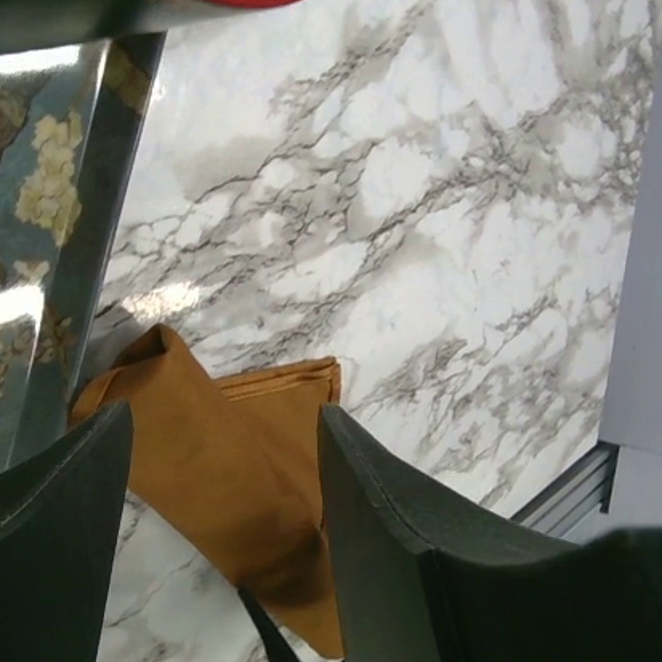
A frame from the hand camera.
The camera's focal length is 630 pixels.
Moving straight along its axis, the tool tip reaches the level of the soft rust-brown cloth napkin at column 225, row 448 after 62 mm.
